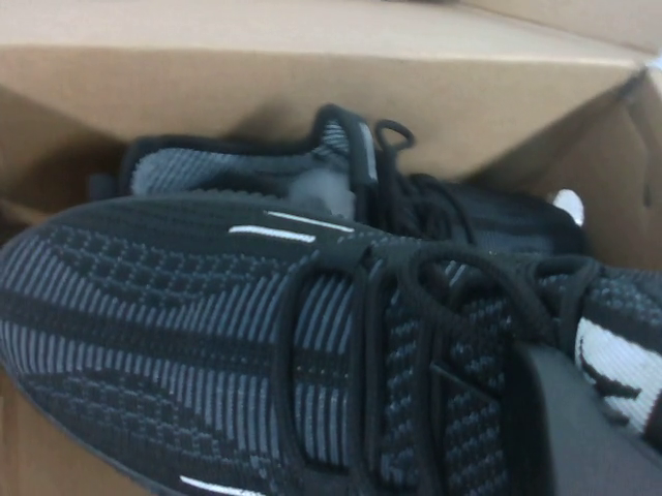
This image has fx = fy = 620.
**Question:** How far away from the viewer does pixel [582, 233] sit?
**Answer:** About 0.354 m

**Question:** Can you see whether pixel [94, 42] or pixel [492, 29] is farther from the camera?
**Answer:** Pixel [492, 29]

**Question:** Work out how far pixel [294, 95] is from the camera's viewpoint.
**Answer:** About 0.280 m

